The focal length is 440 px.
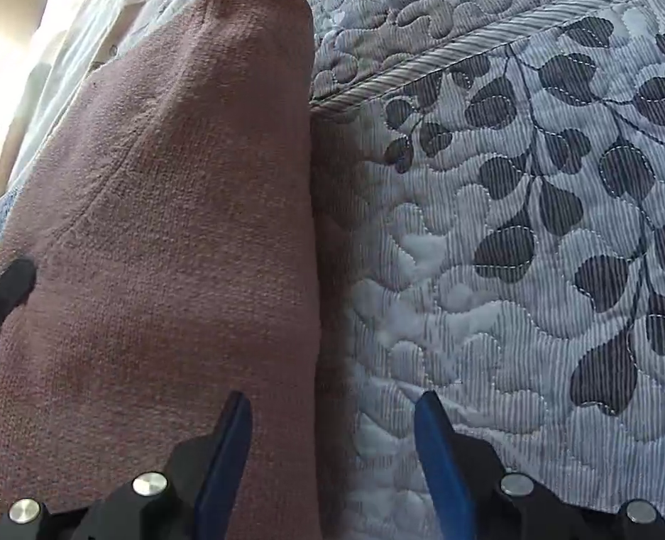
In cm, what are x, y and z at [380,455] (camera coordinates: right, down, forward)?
(2.0, 7.8, 17.1)

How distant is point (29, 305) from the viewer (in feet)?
0.494

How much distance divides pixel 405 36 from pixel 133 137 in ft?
0.501

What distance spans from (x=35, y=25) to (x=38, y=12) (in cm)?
7.2

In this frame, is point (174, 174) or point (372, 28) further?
point (372, 28)

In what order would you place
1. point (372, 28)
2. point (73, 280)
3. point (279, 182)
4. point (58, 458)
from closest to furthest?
point (58, 458) < point (73, 280) < point (279, 182) < point (372, 28)

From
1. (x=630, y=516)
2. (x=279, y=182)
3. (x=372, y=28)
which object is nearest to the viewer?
(x=630, y=516)

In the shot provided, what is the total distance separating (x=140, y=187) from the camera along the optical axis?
0.549 ft

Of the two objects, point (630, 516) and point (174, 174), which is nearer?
point (630, 516)

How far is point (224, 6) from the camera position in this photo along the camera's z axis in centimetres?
19.3

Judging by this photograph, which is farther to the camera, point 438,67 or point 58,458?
point 438,67

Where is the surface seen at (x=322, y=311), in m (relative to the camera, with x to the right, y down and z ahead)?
(-0.005, 0.020, 0.211)

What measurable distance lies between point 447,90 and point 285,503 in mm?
197

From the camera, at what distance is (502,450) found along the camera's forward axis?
0.453 feet

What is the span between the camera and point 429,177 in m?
0.190

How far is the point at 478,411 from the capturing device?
0.489ft

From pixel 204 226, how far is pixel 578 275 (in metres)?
0.144

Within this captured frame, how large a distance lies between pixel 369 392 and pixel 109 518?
0.439ft

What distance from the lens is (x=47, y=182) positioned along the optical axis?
0.183m

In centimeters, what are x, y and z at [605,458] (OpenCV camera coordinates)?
(8.9, 6.0, 11.2)

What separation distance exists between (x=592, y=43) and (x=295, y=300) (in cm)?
17.4

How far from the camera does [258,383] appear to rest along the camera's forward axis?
0.521 ft

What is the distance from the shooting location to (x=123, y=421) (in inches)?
5.49
